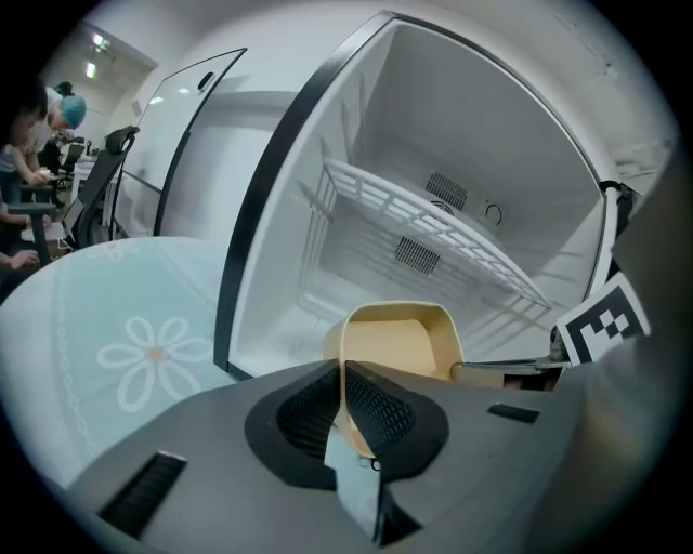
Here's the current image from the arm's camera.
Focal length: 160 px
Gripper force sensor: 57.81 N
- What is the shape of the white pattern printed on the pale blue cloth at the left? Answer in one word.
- Flower
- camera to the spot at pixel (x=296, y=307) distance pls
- 29.0 centimetres
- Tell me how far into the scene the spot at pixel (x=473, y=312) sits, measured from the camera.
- 29.9 centimetres
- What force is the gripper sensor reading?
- The gripper force sensor reads 57.81 N.
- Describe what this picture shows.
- A gripper holds a yellow container in front of a small open white fridge with a slatted shelf inside, next to a pale blue floral cloth, with people in the background.
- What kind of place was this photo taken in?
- It was taken indoors, in a white-walled room with people and an office chair in the background.
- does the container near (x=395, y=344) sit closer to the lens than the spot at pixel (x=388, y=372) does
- no
